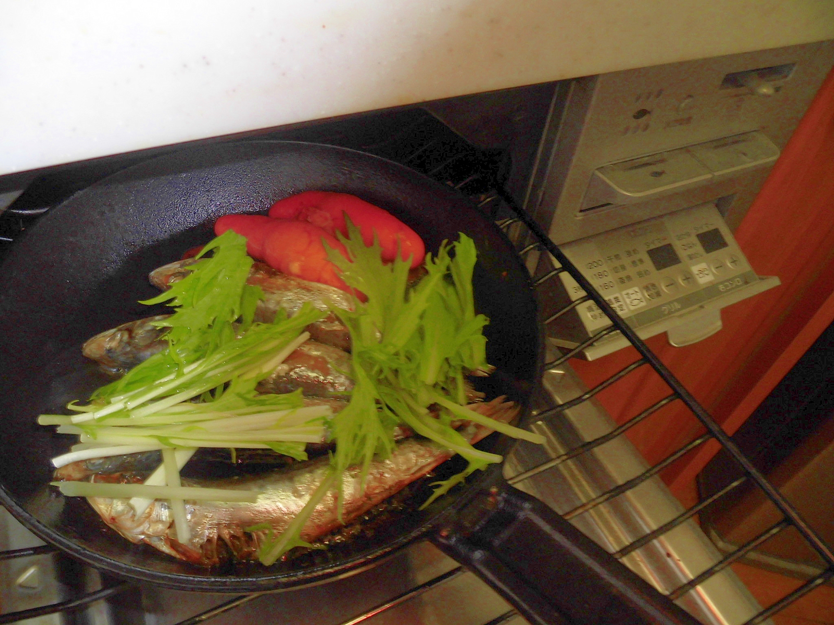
the white vegetable stem near (x=154, y=491) distance to camera ... 0.23m.
the stove control panel near (x=657, y=276) z-depth ... 0.39m.
the surface at (x=60, y=111) depth from viewpoint ... 0.19m.
nearer the camera, the second whole fish near (x=282, y=501) or the surface at (x=453, y=161) ... The second whole fish near (x=282, y=501).
Euclidean the surface at (x=453, y=161)–the stove control panel near (x=657, y=276) ... 0.15m.
the surface at (x=828, y=297) z-depth ... 0.50m.
depth reading for the surface at (x=161, y=128) ... 0.20m.
